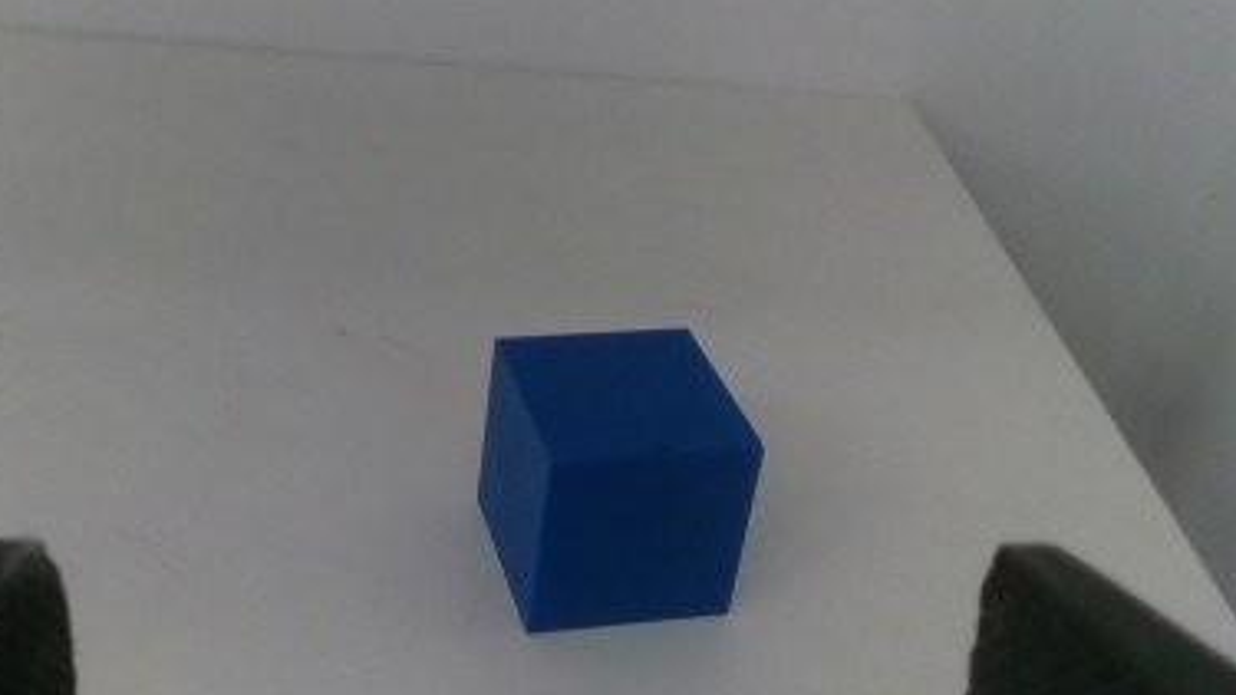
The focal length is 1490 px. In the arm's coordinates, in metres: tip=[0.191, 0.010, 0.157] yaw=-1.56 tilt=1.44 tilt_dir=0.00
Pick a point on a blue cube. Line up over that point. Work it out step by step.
Blue cube: at (618, 479)
Where the gripper would land: below the image
Offset right in the image: about 0.041 m
Offset up in the image: about 0.177 m
Image right, in the arm's axes = (cos(yaw), sin(yaw)) = (cos(-1.56), sin(-1.56)) = (0.011, -1.000)
Image up, in the arm's axes = (-sin(yaw), cos(yaw)) = (1.000, 0.011)
Move = offset right * image right + offset up * image up = 0.041 * (0.011, -1.000) + 0.177 * (1.000, 0.011) = (0.177, -0.039) m
New position = tip + move = (0.191, 0.010) + (0.177, -0.039) = (0.368, -0.029) m
Distance to move = sqrt(0.177^2 + (-0.039)^2) = 0.181 m
Lined up already (within 0.02 m)? 0.181 >= 0.02, so no
